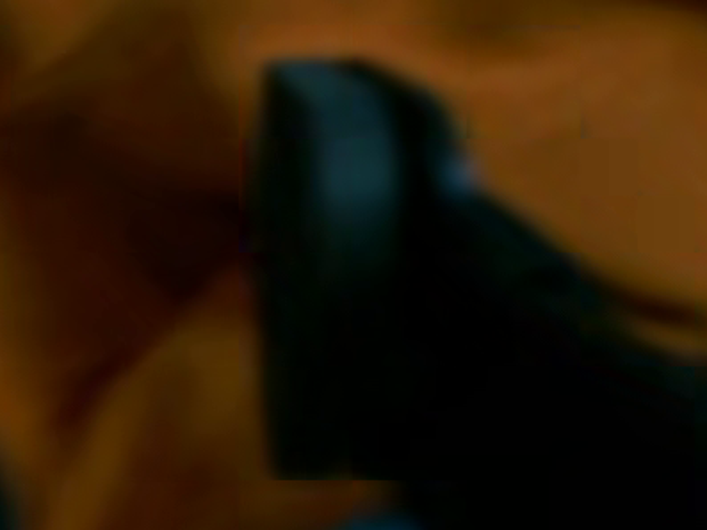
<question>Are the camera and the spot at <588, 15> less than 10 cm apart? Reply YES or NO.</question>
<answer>NO.</answer>
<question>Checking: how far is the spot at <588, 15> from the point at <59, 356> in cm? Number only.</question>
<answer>13.1</answer>
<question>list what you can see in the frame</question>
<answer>A dark gripper finger and a blurry, rumpled orange-brown surface that looks like cloth.</answer>
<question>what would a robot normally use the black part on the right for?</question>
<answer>gripping and holding objects</answer>
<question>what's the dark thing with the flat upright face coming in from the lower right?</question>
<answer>looks like a gripper finger</answer>
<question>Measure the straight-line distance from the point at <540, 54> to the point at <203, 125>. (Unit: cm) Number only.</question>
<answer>7.1</answer>
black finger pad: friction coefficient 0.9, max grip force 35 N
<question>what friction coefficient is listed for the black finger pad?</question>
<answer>0.9</answer>
